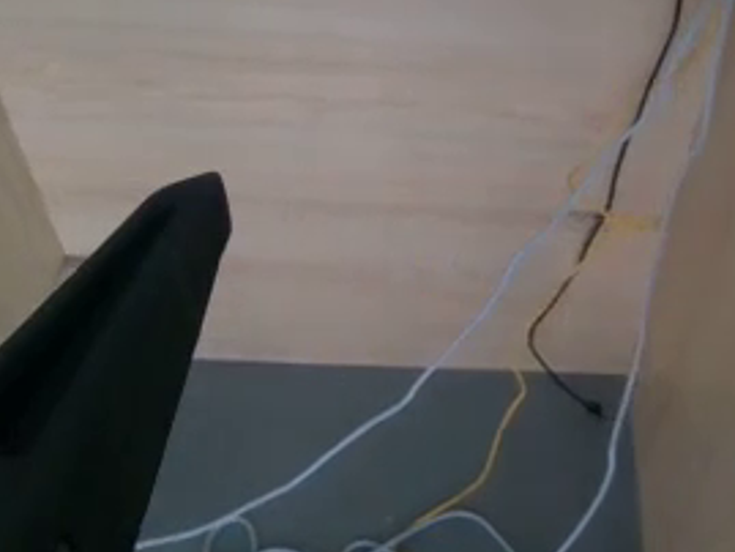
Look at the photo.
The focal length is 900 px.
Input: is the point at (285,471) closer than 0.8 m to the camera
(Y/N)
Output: N.
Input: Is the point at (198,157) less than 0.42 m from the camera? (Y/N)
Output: N.
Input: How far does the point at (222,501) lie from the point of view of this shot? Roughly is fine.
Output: 1.17 m.
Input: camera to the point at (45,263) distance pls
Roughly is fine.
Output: 1.13 m.
